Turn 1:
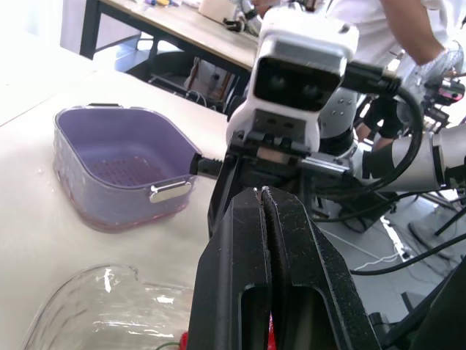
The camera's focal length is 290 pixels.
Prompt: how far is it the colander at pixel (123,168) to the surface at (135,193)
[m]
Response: Roughly 0.117 m

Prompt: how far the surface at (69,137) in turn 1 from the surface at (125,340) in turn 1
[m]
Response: Roughly 0.236 m

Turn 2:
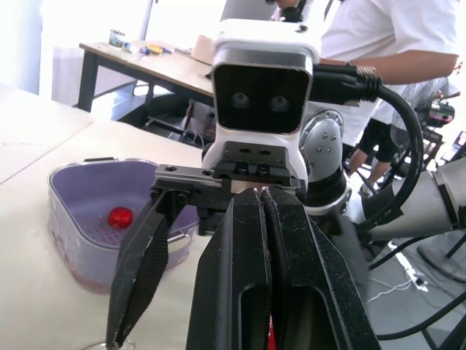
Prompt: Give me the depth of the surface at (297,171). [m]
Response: Roughly 0.155 m

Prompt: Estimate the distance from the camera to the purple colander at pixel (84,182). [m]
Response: Roughly 0.359 m

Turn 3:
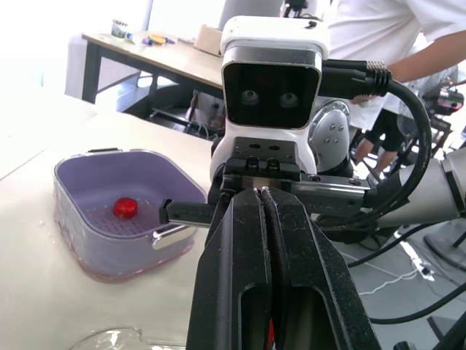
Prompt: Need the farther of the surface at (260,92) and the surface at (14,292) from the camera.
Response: The surface at (14,292)

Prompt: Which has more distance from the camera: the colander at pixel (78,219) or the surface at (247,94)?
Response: The colander at pixel (78,219)

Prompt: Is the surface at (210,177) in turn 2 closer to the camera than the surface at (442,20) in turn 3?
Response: Yes

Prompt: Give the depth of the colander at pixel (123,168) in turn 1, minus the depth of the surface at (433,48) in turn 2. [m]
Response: -0.348 m

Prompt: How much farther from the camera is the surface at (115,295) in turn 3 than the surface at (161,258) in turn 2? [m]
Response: 0.168 m

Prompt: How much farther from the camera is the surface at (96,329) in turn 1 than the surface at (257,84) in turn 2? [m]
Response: 0.114 m

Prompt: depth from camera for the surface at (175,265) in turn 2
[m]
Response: Roughly 0.354 m

